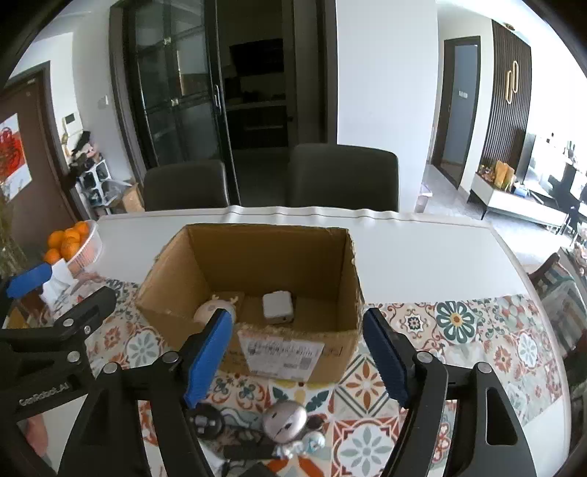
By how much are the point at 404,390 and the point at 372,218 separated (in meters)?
0.54

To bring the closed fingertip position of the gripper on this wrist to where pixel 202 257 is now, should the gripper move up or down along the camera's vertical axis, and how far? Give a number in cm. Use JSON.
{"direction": "up", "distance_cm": 2.9}

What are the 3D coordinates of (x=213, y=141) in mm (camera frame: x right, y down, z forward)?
(-594, -790, 1396)

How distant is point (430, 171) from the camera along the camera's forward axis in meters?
2.71

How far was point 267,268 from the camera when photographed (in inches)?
12.98

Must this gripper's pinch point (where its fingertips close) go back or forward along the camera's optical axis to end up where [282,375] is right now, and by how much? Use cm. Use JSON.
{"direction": "forward", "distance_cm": 12.4}

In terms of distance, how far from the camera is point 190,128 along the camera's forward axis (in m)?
1.31

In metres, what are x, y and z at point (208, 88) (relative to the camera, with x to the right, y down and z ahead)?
(-0.575, -1.073, 1.104)

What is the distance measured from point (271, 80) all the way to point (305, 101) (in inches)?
70.30

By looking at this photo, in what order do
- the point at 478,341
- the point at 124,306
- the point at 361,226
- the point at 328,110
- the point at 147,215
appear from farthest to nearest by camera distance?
the point at 328,110, the point at 147,215, the point at 361,226, the point at 124,306, the point at 478,341

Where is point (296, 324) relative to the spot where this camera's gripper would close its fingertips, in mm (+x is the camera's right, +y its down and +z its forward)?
(-1, 72, 204)

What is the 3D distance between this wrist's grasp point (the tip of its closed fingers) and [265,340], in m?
0.07

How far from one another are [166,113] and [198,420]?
5.880 ft

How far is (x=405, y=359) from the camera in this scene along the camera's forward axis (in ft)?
0.23

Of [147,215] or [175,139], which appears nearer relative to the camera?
[147,215]

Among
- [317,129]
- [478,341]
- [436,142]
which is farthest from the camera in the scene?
[436,142]

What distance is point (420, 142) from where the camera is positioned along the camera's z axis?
1.15 m

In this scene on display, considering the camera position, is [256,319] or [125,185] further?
[125,185]

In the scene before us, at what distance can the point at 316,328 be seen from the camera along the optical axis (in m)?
0.33

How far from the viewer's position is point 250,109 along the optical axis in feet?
8.85

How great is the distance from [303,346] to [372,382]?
0.17 meters

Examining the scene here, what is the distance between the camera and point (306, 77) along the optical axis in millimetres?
1129

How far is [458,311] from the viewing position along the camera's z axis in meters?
0.34

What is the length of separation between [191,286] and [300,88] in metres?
1.43

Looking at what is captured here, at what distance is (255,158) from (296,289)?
116.10 inches

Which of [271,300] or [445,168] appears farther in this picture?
[445,168]

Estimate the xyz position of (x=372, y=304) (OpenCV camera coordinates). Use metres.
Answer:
(0.132, 0.090, 0.369)
